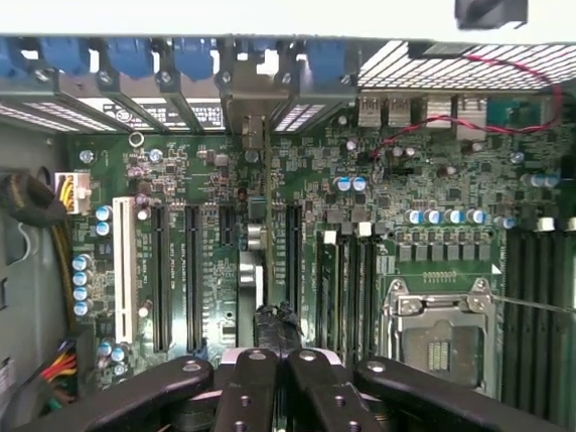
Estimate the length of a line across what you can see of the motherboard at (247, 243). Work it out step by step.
Actual size ≈ 27.3 cm
Endpoints: (73, 240), (504, 249)
Apparent size = √((504 - 73)² + (249 - 240)²) = 431 px
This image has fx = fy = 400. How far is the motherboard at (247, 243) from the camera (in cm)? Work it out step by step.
Depth = focal length × actual size / apparent size = 400 × 27.3 / 431 = 25.3 cm
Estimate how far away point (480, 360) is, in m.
0.26
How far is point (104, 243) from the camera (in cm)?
23.9
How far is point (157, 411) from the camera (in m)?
0.09
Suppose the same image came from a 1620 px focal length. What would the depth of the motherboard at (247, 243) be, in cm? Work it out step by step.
Depth = focal length × actual size / apparent size = 1620 × 27.3 / 431 = 102.6 cm
